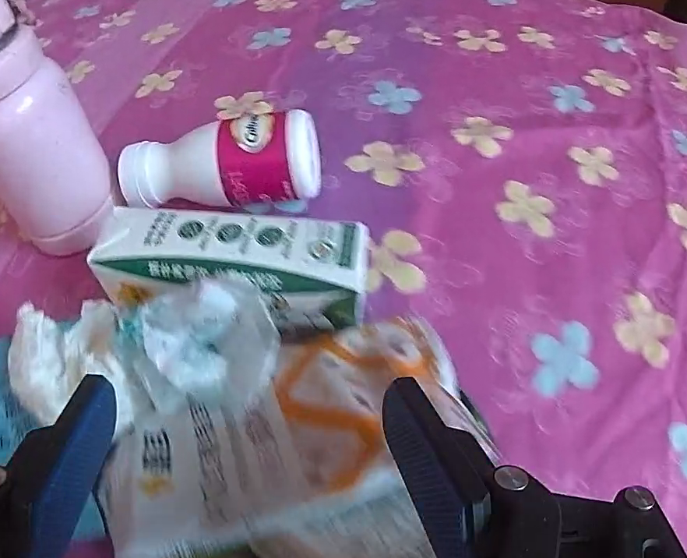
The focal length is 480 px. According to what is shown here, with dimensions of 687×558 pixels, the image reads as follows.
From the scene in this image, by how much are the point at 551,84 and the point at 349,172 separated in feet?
0.64

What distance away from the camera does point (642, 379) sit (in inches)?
8.07

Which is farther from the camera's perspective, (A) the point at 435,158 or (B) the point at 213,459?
(A) the point at 435,158

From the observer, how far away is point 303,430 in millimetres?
148

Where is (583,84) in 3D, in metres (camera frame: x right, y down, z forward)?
(0.204, -0.151, 0.335)

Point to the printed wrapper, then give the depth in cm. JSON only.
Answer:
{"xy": [237, 453], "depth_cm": 14.9}

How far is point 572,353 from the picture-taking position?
21.5 cm

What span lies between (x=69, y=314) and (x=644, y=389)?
30.5 cm

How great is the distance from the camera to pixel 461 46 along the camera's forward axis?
0.36 metres

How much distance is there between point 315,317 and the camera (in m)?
0.19

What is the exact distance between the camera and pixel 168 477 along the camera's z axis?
0.14 m

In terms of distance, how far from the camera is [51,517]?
6.6 cm

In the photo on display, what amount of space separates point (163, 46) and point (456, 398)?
0.40m

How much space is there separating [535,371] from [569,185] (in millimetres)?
128

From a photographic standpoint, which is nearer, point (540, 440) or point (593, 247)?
point (540, 440)

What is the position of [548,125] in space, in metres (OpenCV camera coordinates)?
(0.150, -0.104, 0.306)

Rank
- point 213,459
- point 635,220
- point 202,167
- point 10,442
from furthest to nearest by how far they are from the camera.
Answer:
point 635,220 → point 202,167 → point 10,442 → point 213,459

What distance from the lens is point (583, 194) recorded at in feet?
0.89
